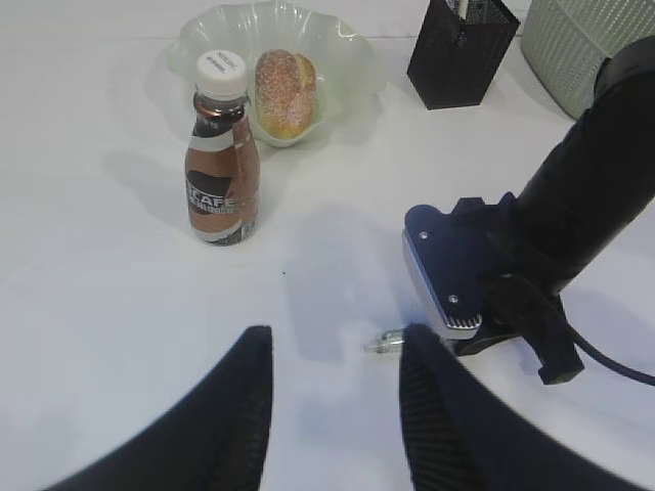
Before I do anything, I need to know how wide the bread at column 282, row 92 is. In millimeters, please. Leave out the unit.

60

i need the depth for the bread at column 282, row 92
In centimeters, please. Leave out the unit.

48.3

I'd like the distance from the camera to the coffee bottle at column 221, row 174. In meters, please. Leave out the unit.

0.365

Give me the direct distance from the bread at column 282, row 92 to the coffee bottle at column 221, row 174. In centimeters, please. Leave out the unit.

15.3

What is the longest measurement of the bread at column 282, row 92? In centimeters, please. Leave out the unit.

9.1

